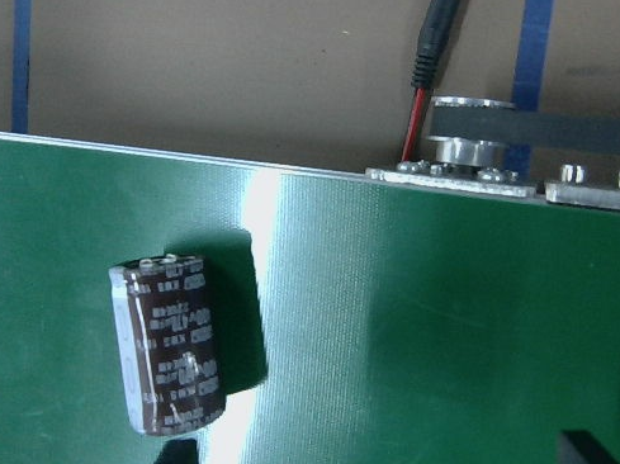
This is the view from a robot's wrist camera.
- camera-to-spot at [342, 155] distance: 24.7 cm.
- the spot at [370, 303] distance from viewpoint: 18.1 cm.
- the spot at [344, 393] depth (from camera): 18.7 cm.
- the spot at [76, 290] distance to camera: 22.2 cm.
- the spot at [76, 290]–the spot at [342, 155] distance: 11.7 cm.
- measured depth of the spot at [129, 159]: 20.7 cm.
